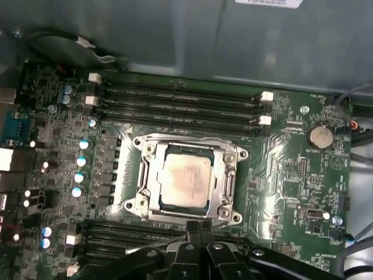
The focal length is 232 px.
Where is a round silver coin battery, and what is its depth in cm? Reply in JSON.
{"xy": [320, 136], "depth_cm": 19.9}
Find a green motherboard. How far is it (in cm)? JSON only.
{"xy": [291, 169], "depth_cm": 20.3}
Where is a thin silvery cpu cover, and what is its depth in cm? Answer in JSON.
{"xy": [228, 175], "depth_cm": 19.7}
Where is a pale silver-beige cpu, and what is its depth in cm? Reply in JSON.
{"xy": [185, 178], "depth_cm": 19.5}
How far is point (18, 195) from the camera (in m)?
0.20
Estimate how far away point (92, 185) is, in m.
0.20
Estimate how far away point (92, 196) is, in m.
0.20
